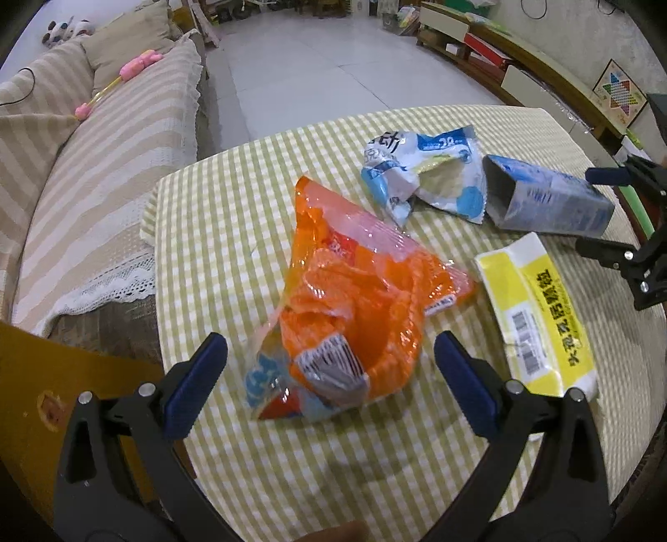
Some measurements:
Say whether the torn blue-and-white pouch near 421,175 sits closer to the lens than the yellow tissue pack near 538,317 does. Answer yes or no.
No
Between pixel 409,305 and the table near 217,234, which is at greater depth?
The table near 217,234 is the farther one.
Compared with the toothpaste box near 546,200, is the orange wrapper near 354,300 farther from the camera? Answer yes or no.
No
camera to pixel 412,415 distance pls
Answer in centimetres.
About 11.9 cm from the camera.
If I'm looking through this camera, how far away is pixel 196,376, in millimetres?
The camera is 77 mm from pixel 196,376.
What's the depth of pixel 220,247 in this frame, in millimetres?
The depth is 168 mm.
